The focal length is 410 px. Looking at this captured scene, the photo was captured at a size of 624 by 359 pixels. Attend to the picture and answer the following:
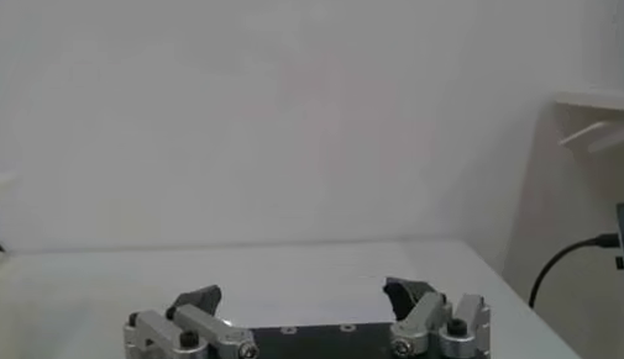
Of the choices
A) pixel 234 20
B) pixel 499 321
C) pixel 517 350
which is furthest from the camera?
pixel 234 20

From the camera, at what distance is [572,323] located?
609 mm

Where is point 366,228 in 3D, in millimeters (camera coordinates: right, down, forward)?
(84, 79, 650)

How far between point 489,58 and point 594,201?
0.28 meters

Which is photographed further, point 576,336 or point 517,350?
point 576,336

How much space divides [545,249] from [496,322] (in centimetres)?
29.8

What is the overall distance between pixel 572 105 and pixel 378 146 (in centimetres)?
26.4

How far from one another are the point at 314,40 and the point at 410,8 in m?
0.14

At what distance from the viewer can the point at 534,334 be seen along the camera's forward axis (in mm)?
411

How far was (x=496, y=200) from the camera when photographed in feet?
2.13

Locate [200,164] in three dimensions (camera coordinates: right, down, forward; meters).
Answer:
(-0.169, -0.022, 0.607)

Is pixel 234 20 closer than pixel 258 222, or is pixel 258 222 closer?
pixel 234 20

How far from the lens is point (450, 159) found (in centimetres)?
63.0

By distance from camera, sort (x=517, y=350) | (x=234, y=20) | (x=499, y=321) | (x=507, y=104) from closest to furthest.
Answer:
(x=517, y=350), (x=499, y=321), (x=234, y=20), (x=507, y=104)

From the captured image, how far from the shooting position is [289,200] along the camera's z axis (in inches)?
24.84

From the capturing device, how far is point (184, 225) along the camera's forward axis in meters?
0.63

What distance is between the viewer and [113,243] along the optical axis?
630 mm

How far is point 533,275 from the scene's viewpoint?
0.68 metres

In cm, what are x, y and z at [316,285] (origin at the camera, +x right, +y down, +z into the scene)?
(0.5, 13.4, 51.1)

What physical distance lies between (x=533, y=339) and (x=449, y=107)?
13.09 inches

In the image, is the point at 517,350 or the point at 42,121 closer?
the point at 517,350

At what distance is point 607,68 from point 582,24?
2.94 inches

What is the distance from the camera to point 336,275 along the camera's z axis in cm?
53.7
